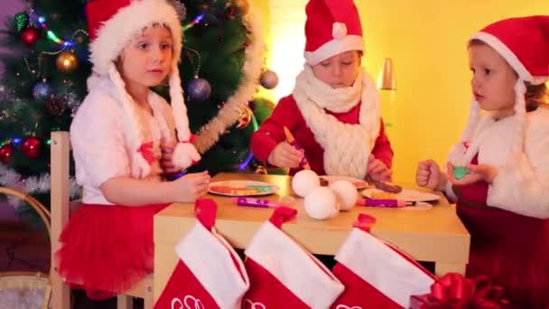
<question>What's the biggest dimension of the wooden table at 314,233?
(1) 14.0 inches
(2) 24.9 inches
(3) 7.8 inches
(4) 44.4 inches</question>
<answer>(2)</answer>
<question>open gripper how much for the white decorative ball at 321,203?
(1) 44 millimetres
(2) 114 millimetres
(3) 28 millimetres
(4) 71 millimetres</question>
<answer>(4)</answer>
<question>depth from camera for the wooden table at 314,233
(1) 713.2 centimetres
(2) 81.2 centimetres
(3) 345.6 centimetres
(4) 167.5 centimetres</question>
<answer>(4)</answer>
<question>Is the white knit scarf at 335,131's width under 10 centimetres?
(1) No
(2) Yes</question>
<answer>(1)</answer>
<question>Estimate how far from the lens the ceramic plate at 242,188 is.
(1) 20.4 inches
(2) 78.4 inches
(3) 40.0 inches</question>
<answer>(2)</answer>
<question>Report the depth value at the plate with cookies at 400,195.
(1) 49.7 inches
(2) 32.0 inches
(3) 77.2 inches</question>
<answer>(3)</answer>
